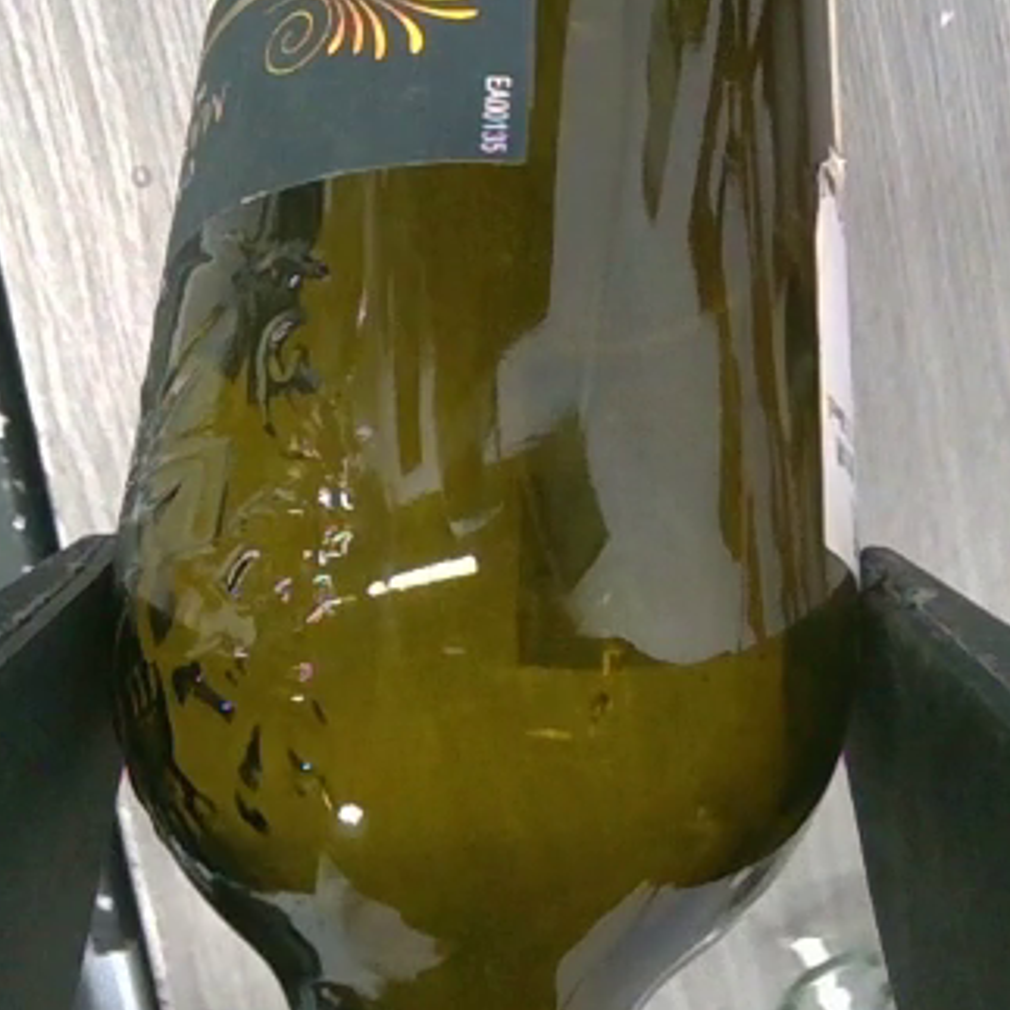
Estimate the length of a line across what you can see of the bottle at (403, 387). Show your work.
Actual size ≈ 6.5 cm
Edges: (148, 387), (842, 387)
Size in the image = 842 - 148 = 694 px
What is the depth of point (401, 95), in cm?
11.9
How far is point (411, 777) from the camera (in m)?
0.101
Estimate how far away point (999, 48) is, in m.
0.301
